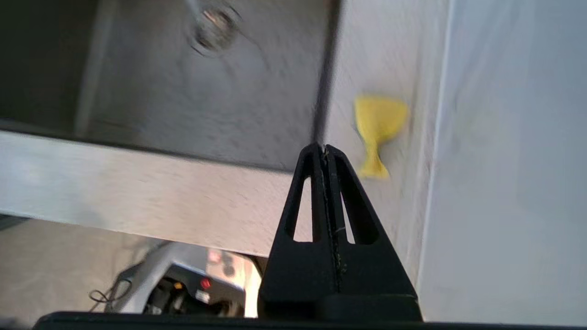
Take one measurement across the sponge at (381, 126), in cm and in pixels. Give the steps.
True span ≈ 10.4 cm
Edge pixels: (381, 95), (381, 178)
Span in the image = 178 − 95 = 83 px
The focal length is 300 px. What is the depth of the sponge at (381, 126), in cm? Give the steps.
Depth = focal length × true span ÷ span in the image = 300 × 10.4 ÷ 83 = 37.6 cm
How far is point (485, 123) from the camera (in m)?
0.310
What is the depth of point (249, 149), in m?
0.600
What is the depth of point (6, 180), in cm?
38.2
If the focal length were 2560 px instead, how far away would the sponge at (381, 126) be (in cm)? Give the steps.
Depth = focal length × true span ÷ span in the image = 2560 × 10.4 ÷ 83 = 320.8 cm
